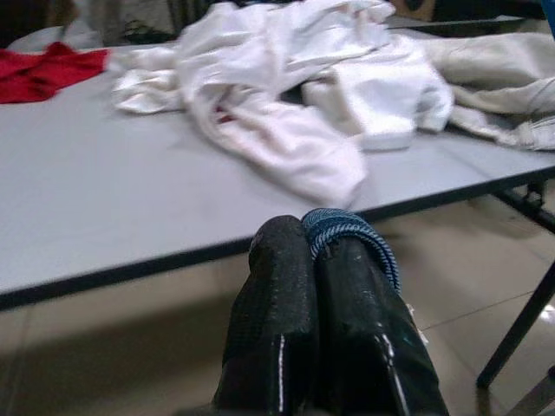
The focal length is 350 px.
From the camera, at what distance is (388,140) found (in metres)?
0.35

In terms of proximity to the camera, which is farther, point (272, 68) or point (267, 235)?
point (272, 68)

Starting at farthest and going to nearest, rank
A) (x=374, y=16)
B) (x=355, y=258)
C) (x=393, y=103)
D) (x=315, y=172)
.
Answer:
(x=374, y=16) > (x=393, y=103) > (x=315, y=172) > (x=355, y=258)

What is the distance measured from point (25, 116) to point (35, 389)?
0.73 m

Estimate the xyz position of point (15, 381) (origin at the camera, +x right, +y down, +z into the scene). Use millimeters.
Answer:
(-642, 418, 854)

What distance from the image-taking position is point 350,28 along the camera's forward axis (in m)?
0.46

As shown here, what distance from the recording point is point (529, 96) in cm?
37.0

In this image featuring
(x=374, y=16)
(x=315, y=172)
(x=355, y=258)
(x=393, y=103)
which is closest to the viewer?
(x=355, y=258)

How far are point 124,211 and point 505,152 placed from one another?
37.4 centimetres

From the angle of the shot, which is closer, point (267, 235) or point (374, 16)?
point (267, 235)

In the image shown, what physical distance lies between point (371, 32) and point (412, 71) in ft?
0.36

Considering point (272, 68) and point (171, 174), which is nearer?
point (171, 174)

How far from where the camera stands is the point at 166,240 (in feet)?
0.83

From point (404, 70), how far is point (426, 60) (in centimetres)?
7.4

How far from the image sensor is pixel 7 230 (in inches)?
10.20

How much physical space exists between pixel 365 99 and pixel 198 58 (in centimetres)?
19.8

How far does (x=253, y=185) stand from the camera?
0.999 ft

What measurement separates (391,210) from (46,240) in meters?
0.26

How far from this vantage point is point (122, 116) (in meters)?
0.42

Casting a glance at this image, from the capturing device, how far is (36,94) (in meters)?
0.47

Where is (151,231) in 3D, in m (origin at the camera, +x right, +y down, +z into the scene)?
(-0.095, 0.016, 0.260)

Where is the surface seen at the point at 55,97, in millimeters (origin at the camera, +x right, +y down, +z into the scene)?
(-310, -157, 485)

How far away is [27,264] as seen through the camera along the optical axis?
232 mm
